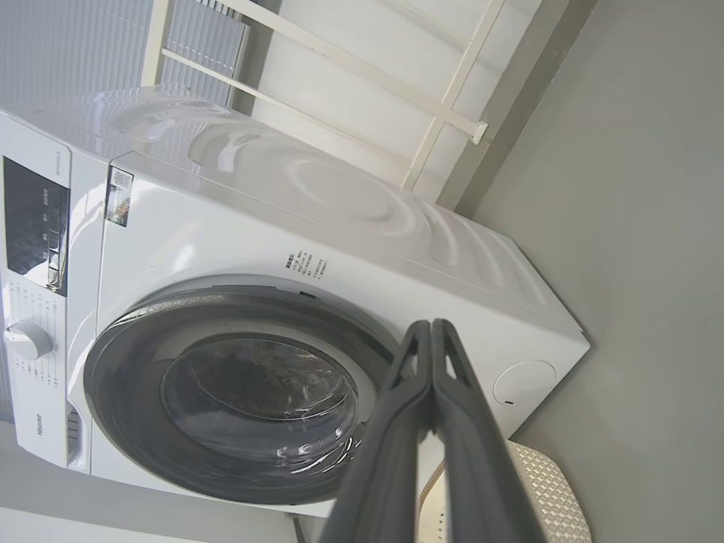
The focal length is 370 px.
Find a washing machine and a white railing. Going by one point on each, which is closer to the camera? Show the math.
Washing machine: at (227, 270), depth ~ 43.1 cm
White railing: at (354, 65), depth ~ 100.0 cm
Depths: 43.1 < 100.0
Closer to the camera: washing machine
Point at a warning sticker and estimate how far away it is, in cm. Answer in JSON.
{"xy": [120, 178], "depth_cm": 37.2}
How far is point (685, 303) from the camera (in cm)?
47.2
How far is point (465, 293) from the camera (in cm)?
48.7
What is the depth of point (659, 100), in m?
0.632
